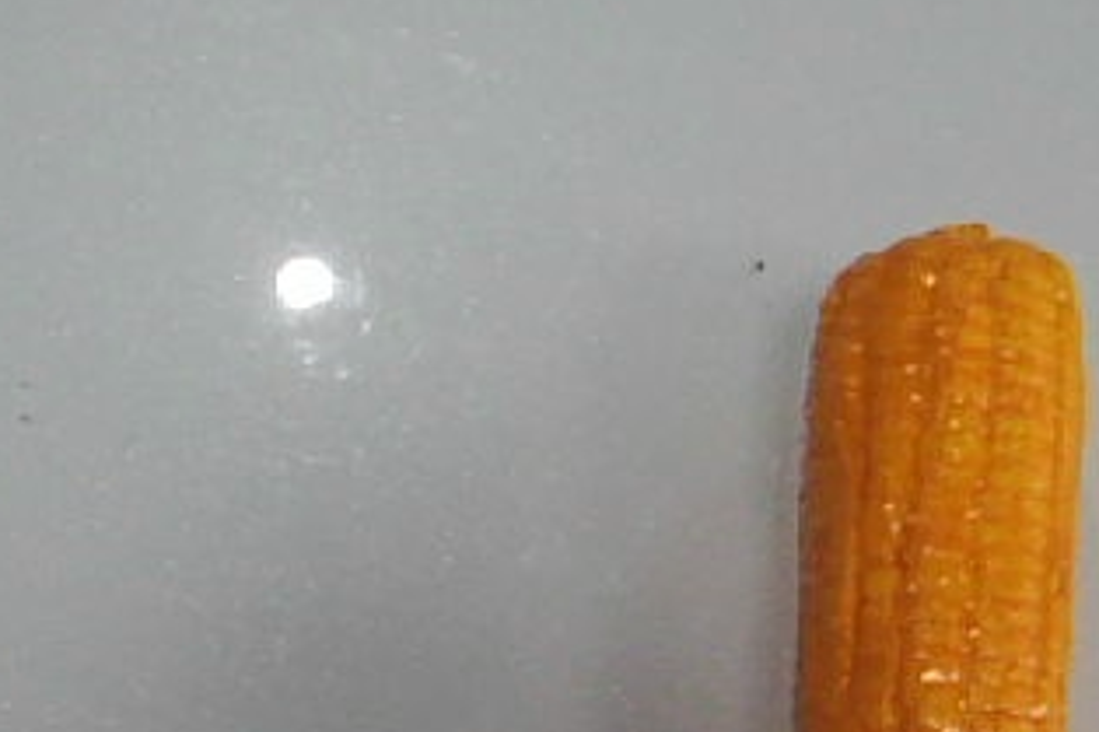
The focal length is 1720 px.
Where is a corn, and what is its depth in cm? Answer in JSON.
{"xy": [946, 362], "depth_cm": 26.8}
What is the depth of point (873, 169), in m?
0.33
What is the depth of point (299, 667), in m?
0.30
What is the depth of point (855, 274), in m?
0.29
